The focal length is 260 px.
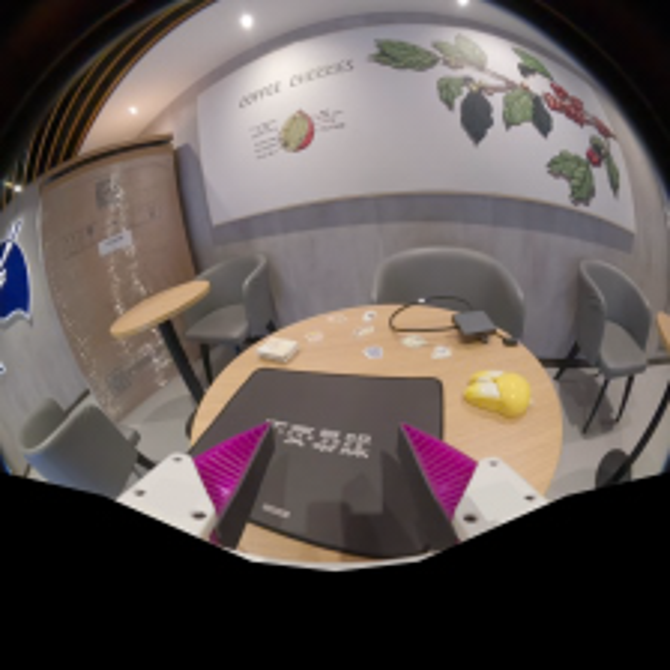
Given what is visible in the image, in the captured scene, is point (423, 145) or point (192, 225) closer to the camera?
point (423, 145)

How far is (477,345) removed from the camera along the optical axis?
16.09 inches

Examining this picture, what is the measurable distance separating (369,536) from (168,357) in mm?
2243

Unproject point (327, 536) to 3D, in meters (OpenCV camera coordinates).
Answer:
(-0.007, 0.186, 0.185)

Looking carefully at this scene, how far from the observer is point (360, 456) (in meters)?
0.27

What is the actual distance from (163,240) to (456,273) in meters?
1.94

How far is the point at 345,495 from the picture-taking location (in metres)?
0.22

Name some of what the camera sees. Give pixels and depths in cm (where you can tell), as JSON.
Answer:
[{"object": "smaller table", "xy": [157, 306], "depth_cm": 94.8}, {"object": "yellow mouse", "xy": [503, 390], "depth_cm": 26.7}, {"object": "round wooden table", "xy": [509, 444], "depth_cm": 23.1}, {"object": "fruit mural", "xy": [495, 106]}]

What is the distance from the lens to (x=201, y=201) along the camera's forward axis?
63.15 inches

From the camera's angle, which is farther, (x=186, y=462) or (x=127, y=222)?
(x=127, y=222)

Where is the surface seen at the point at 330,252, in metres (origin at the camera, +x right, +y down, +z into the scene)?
(-0.030, -0.487, 1.521)

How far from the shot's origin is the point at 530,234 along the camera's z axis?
39.73 inches

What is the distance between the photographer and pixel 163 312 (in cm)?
84.0

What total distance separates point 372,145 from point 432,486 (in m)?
1.41

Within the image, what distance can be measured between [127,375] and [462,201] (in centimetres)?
251.5

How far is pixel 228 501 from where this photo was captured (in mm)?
76

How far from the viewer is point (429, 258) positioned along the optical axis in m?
1.11

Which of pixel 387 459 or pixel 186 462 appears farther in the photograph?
pixel 387 459
